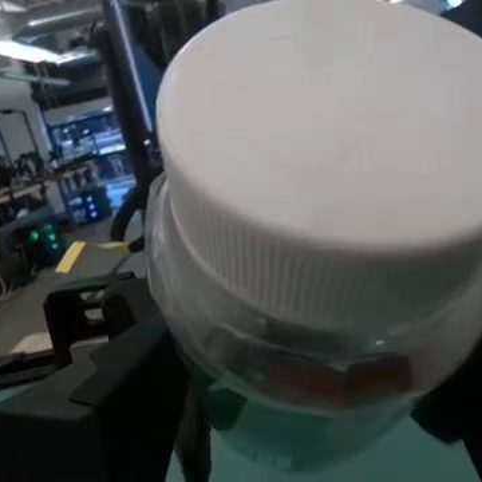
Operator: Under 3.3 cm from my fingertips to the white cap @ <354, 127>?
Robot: No
